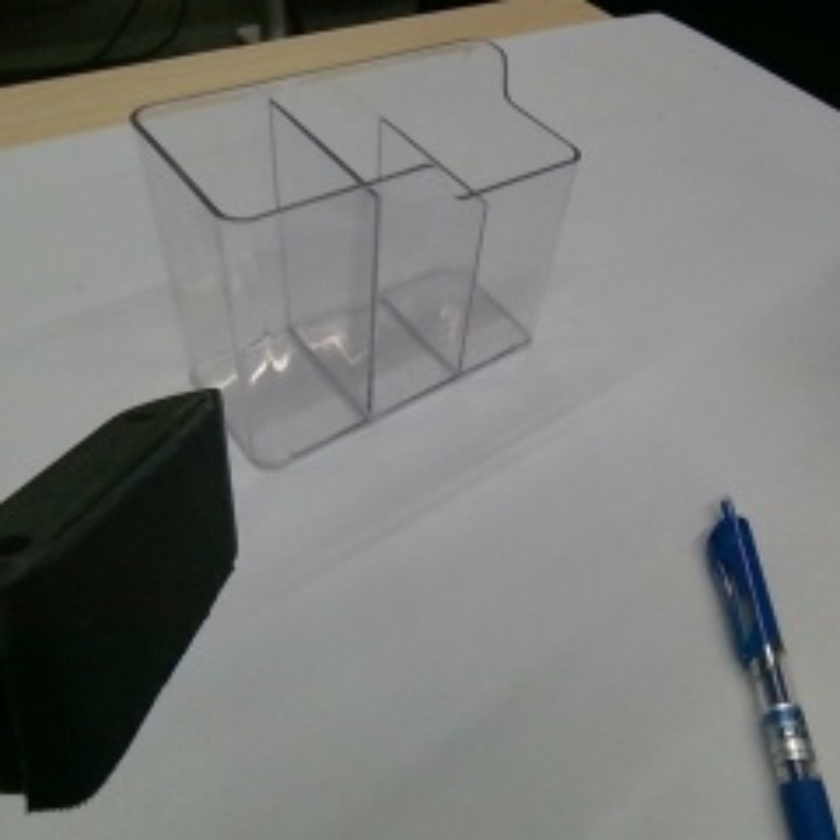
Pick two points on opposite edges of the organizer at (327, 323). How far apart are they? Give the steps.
Real size ≈ 11.4 cm
Edges: (340, 69), (414, 397)
Size in the image = √((414 − 340)² + (397 − 69)²) = 336 px
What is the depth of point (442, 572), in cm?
24.3
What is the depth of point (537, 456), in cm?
28.0
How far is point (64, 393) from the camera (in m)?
0.266
